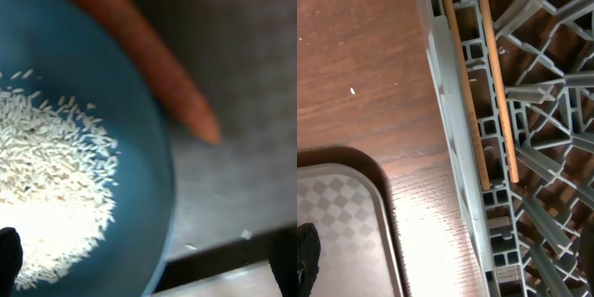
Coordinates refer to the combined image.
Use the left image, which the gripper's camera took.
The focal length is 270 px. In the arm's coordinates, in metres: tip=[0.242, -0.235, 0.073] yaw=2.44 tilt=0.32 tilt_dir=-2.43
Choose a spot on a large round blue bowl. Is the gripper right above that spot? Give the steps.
Large round blue bowl: at (85, 49)
Spot straight below the gripper: (137, 191)
Gap right in the image ≈ -0.028 m
Gap up in the image ≈ 0.078 m
Image right, in the arm's axes = (cos(yaw), sin(yaw)) = (cos(2.44), sin(2.44)) = (-0.764, 0.645)
Image up, in the arm's axes = (-sin(yaw), cos(yaw)) = (-0.645, -0.764)
Move = gap right · image right + gap up · image up = -0.028 · (-0.764, 0.645) + 0.078 · (-0.645, -0.764) = (-0.029, -0.078) m
Goal = tip + move = (0.242, -0.235) + (-0.029, -0.078) = (0.213, -0.313) m
Length of the move = √((-0.029)² + (-0.078)²) = 0.083 m
Lined up (within 0.02 m)? 0.083 ≥ 0.02, so no
